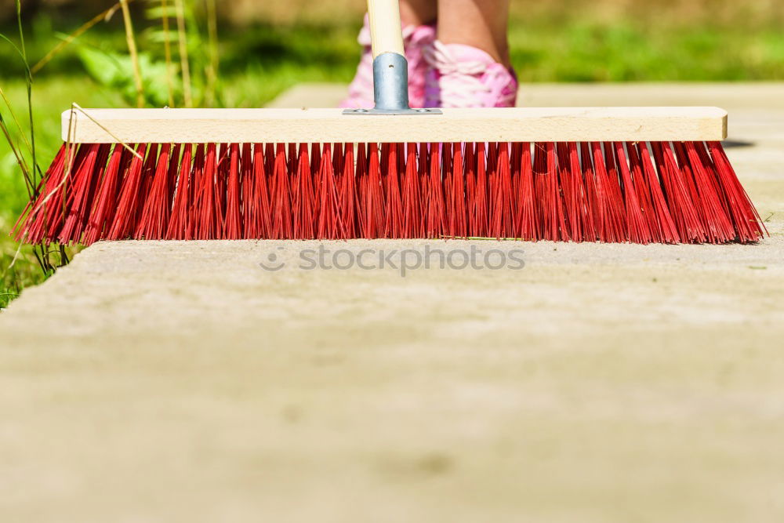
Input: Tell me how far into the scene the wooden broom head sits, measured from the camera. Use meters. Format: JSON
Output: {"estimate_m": 1.42}
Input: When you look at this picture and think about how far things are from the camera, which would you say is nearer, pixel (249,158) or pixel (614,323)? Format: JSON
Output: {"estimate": "pixel (614,323)"}
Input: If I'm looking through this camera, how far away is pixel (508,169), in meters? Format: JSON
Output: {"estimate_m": 1.42}
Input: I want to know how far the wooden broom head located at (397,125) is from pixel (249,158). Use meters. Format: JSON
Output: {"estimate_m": 0.14}
